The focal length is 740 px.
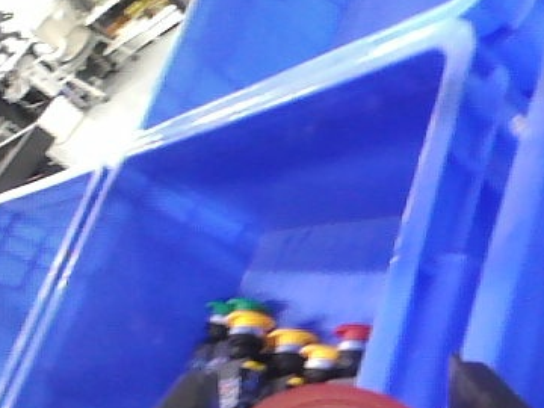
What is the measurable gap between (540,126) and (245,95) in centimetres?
27.1

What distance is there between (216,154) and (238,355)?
0.157 meters

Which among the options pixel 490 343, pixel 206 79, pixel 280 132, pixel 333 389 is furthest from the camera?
pixel 206 79

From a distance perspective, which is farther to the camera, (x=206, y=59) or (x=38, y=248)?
(x=38, y=248)

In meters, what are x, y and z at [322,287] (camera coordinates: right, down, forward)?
(0.042, 0.070, 0.619)

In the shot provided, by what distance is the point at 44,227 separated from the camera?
1.072 meters

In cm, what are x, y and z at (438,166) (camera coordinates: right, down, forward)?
(7.1, -1.6, 31.3)

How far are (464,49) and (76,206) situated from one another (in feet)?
2.084

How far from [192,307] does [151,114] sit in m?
0.183

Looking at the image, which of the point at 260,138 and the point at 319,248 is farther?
the point at 319,248

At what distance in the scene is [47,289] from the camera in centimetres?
67.8

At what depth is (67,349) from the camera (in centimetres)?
63.5

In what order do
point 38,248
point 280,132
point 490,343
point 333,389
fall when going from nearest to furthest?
point 333,389 < point 490,343 < point 280,132 < point 38,248

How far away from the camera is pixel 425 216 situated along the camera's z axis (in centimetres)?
30.6

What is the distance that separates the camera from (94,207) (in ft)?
2.205

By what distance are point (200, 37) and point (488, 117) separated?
449 mm

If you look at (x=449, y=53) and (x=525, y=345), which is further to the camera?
(x=449, y=53)

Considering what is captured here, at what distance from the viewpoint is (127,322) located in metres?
0.665

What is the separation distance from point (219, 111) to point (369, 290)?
177 millimetres

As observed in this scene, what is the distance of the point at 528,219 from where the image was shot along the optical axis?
0.858ft

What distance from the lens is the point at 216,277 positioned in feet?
2.351

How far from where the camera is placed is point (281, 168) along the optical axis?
567mm

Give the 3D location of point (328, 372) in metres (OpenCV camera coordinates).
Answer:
(0.041, 0.121, 0.530)
